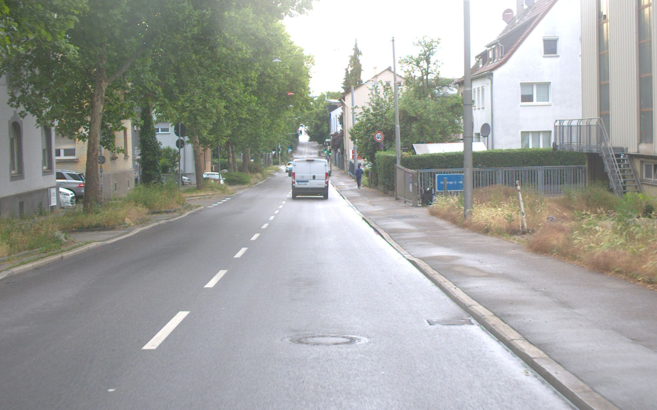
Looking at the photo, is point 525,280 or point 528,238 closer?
point 525,280

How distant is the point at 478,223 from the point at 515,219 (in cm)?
260

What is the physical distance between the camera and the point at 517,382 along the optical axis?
9.06 m

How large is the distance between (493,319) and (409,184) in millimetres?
47727

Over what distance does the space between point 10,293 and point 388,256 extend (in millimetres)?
8462

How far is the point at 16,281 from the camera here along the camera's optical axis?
17.5m

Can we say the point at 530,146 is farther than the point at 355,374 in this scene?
Yes

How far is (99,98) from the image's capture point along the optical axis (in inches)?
1539

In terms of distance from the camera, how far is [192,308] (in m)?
14.2

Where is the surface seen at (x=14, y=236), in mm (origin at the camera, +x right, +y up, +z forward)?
(-5935, -590, 22470)

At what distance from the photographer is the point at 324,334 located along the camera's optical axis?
11.9m

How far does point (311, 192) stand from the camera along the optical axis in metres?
65.8

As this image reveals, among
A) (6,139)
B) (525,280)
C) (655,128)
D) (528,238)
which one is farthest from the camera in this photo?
(6,139)

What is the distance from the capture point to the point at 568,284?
15495 millimetres

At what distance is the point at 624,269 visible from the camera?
16.4m

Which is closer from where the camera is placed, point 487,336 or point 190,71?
point 487,336

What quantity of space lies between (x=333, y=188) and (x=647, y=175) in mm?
24991

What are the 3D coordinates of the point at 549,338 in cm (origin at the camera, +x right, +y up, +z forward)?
(198, -119, 1067)

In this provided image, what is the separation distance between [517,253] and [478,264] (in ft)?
7.23

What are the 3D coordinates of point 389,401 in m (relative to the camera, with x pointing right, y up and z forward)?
(0.43, -1.37, 8.31)

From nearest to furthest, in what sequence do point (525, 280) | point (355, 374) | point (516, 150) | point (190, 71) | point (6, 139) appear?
point (355, 374) < point (525, 280) < point (6, 139) < point (190, 71) < point (516, 150)

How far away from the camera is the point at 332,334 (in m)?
11.8

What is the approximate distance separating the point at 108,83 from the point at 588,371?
35124 mm
